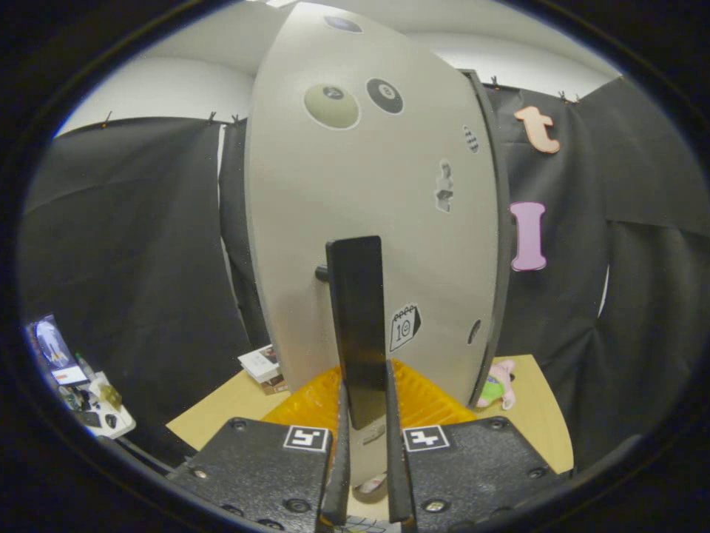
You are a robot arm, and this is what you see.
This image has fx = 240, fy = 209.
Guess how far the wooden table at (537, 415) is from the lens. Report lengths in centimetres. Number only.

40.8

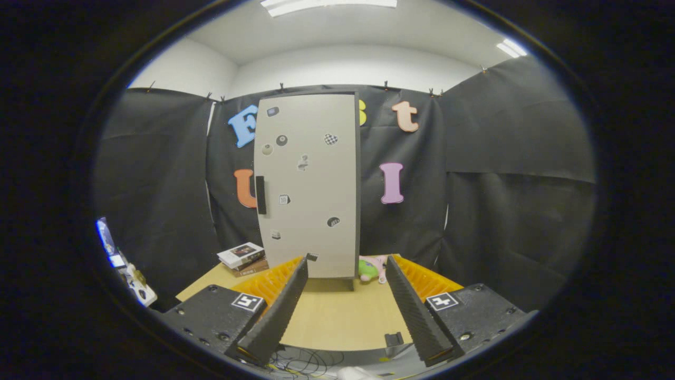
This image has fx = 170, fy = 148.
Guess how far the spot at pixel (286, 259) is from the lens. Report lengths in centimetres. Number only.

62.9

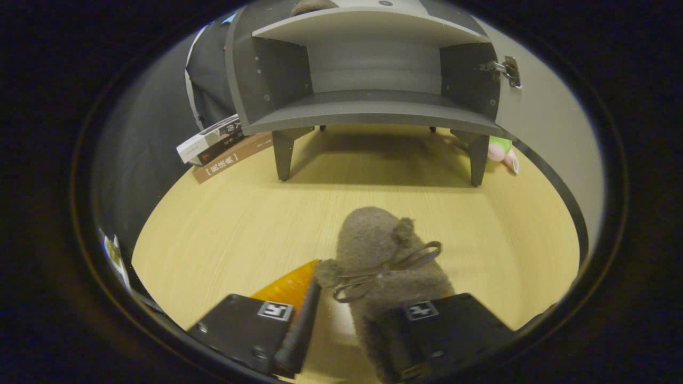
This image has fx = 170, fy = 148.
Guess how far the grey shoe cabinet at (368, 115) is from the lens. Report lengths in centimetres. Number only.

17.3

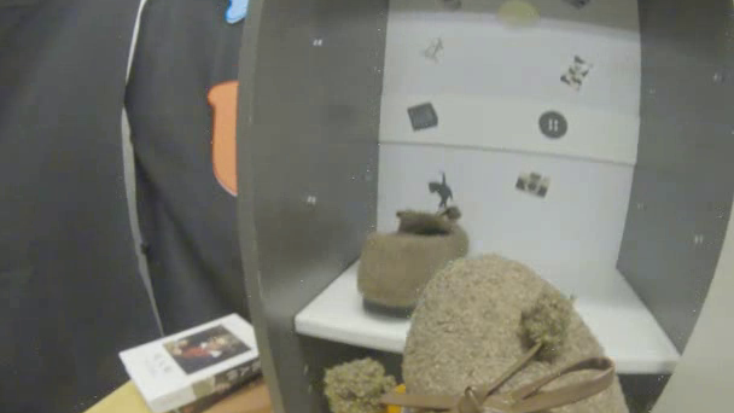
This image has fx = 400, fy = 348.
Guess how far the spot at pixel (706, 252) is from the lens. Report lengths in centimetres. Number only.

23.4

